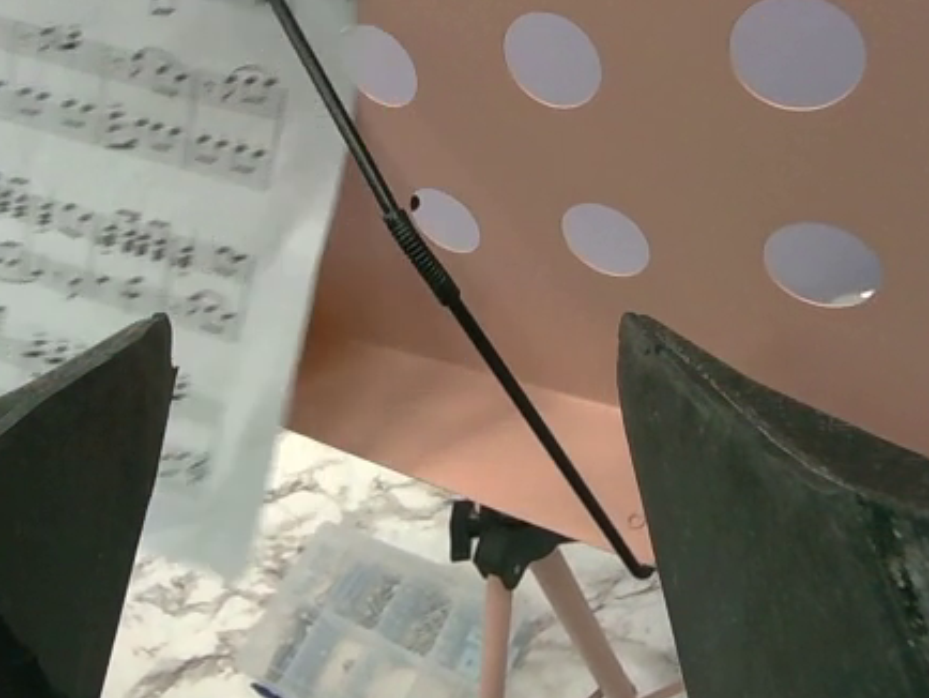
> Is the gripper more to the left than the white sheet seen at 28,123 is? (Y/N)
N
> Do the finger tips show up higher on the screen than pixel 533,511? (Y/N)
Y
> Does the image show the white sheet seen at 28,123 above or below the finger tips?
above
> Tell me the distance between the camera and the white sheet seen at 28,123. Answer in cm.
20.0
